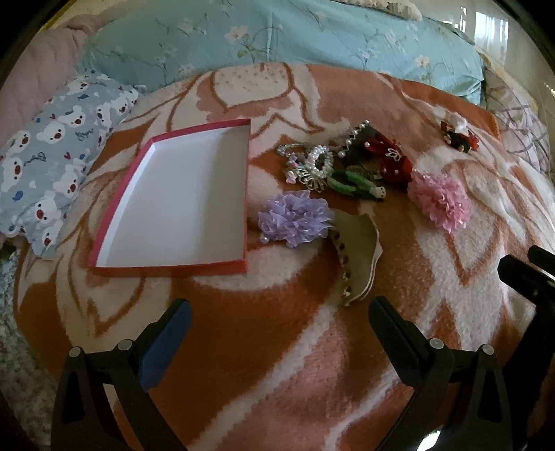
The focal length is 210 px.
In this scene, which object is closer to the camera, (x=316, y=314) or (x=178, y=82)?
(x=316, y=314)

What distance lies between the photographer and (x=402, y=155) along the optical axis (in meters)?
0.262

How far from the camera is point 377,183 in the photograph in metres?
0.267

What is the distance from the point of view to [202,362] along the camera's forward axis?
0.152 meters

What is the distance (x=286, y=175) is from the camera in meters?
0.284

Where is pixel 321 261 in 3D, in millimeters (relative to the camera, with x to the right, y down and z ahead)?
(40, 23, 209)

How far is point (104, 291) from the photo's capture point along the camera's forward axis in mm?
179

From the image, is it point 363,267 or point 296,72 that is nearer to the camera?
point 363,267

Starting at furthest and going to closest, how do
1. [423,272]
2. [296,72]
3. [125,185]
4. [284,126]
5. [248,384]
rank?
[296,72]
[284,126]
[125,185]
[423,272]
[248,384]

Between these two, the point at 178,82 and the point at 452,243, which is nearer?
the point at 452,243

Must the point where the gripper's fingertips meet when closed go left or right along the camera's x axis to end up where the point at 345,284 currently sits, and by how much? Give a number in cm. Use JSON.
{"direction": "right", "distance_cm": 5.9}

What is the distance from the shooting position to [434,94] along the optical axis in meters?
0.427

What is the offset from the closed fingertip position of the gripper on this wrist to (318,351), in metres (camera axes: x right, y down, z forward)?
(0.032, 0.059, 0.027)

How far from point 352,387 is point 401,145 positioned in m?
0.367

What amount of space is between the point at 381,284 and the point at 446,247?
0.095m

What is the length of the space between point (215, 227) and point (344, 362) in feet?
0.619

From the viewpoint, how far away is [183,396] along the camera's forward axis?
13.2 cm

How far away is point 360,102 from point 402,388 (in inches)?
20.54

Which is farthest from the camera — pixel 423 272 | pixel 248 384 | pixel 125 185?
pixel 125 185

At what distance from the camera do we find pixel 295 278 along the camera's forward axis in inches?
7.87

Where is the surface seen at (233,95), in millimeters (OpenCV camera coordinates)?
(-110, -337, 418)

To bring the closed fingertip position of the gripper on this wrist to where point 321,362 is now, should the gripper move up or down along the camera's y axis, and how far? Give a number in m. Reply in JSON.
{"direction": "down", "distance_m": 0.067}

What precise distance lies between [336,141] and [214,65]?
1.355 ft

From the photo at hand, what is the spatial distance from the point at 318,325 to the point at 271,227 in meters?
0.099

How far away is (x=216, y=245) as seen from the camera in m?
0.218

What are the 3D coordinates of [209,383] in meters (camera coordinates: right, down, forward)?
(-0.059, 0.121, 0.142)

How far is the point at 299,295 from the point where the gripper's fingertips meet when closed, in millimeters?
65
